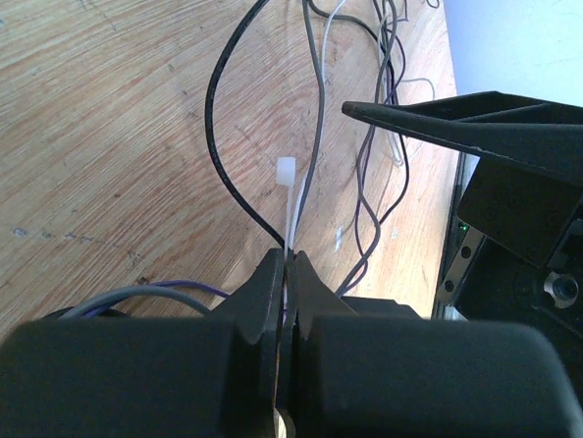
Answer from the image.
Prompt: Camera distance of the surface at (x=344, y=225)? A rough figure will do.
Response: That's 0.25 m.

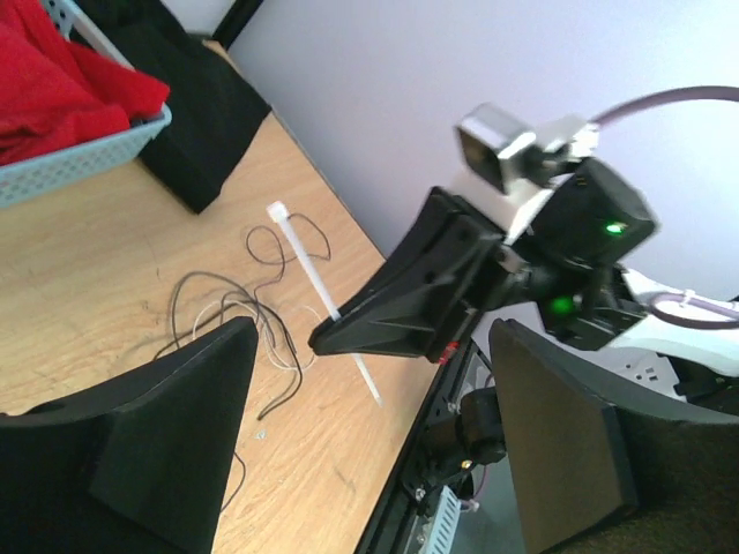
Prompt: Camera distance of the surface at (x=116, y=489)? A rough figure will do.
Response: That's 0.07 m.

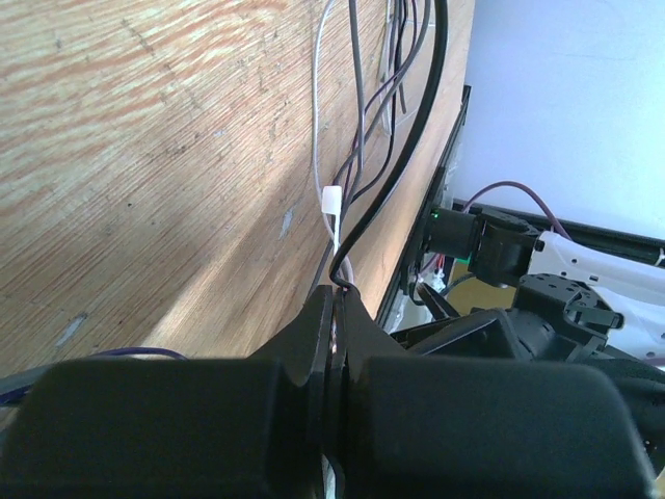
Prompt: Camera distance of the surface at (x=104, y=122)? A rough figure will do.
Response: That's 0.09 m.

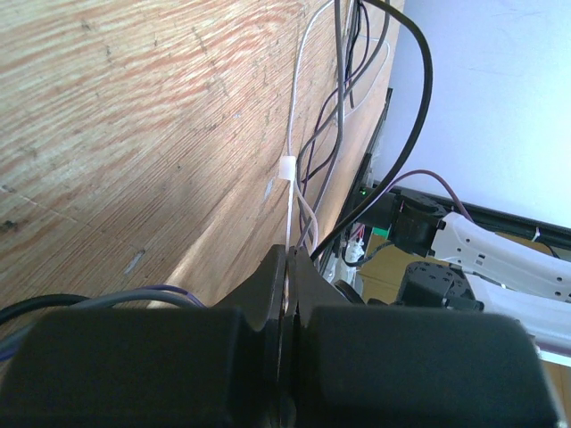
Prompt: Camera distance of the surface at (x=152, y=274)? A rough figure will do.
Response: That's 0.12 m.

